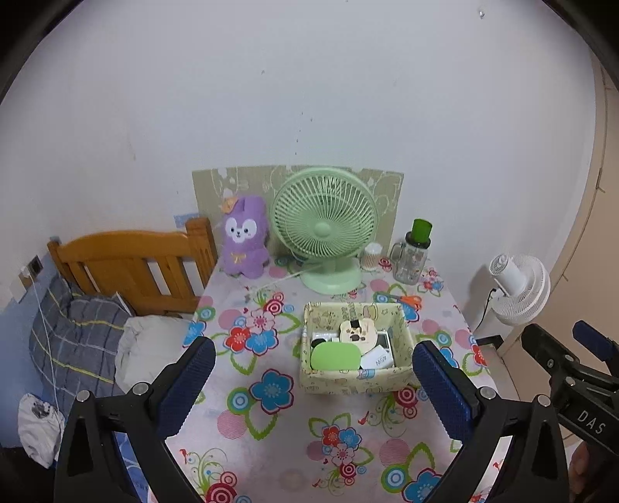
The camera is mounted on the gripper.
Measured from the camera, the wooden bed headboard near (x=131, y=259) is 683 mm away.
The distance from the camera to the green flat case near (x=334, y=355) is 419 mm.
The distance between the lens and the white box near (x=377, y=360) is 399 mm.
From where the picture was taken, the swab jar near (x=371, y=256) is about 665 mm away.
The distance from the camera to the point at (x=338, y=382) is 353 mm.
Of the purple plush near (x=243, y=236) and the green fan near (x=323, y=228), the camera is farther from the purple plush.
The distance between the camera and the pale green patterned fabric basket near (x=356, y=380) comes out to 348 mm.
